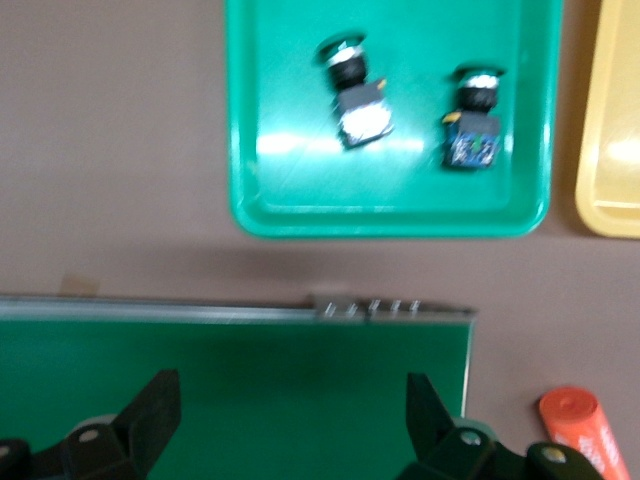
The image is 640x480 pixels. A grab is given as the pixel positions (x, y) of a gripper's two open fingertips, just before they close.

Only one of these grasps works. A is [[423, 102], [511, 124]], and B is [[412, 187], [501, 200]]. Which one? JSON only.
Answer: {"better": "A", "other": "misses"}

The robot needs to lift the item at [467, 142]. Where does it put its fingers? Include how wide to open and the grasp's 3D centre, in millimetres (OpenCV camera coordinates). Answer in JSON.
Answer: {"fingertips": [[431, 109], [501, 124]], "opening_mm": 60, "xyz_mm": [117, -101, 311]}

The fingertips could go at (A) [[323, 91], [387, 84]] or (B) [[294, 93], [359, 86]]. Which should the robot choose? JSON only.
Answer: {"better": "A", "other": "finger_hits_object"}

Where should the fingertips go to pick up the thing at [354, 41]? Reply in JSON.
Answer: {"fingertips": [[319, 101], [391, 82]]}

